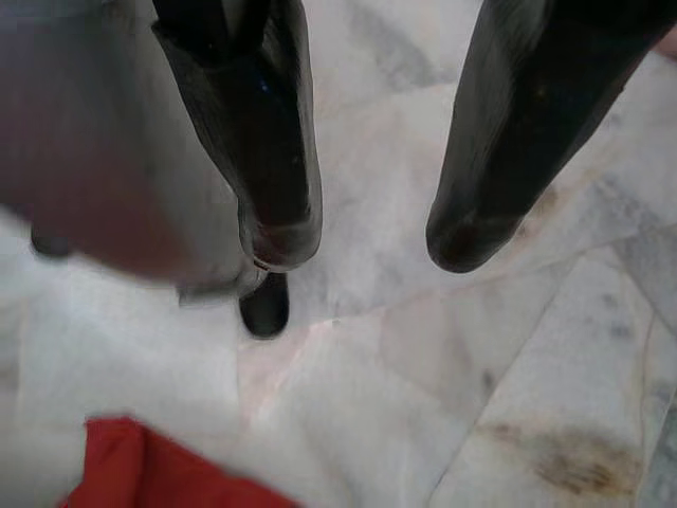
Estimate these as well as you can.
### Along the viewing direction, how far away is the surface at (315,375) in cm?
57.9

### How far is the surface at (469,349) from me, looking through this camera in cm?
60.4

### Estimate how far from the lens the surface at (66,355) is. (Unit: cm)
55.6

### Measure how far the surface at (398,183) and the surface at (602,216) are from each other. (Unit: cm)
33.1

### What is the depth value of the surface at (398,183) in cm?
62.2

